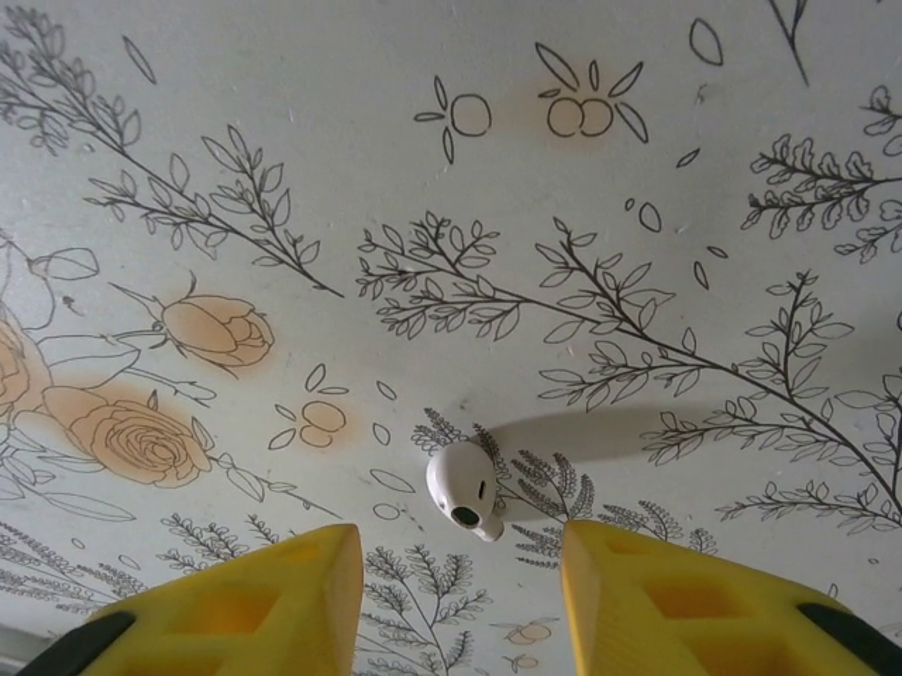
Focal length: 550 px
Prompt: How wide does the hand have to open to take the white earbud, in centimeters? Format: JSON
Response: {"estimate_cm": 1.2}

